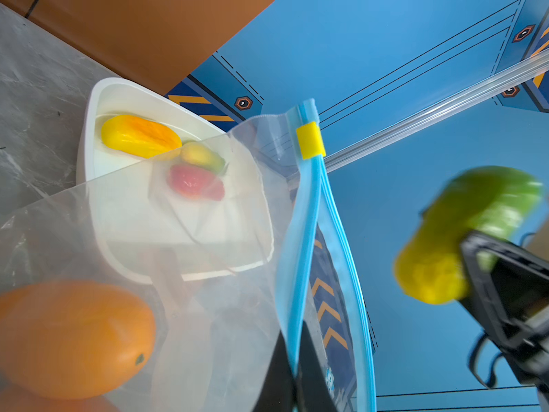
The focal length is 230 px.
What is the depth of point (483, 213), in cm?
15.9
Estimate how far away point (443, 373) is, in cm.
66.7
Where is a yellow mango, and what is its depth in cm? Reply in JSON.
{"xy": [132, 135], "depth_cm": 35.6}
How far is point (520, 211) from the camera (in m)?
0.157
